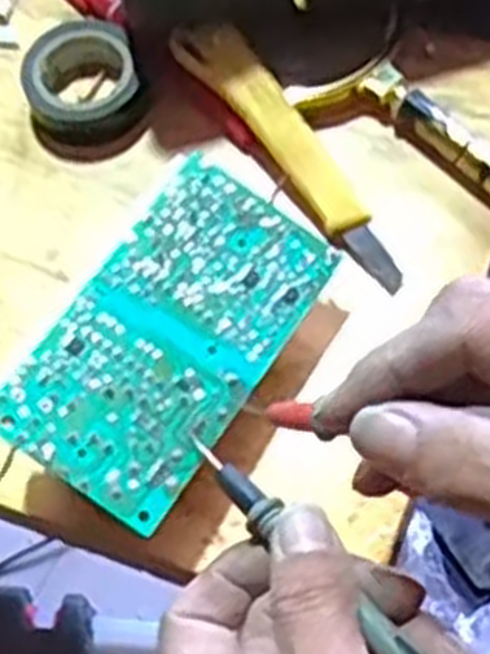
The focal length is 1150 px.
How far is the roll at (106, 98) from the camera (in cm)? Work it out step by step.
Edge pixels: (83, 17), (83, 147)
Physical size ~ 5.2 cm
Size in the image = 147 - 17 = 130 px
Depth = focal length * physical size / size in the image = 1150 * 5.2 / 130 = 46.0 cm
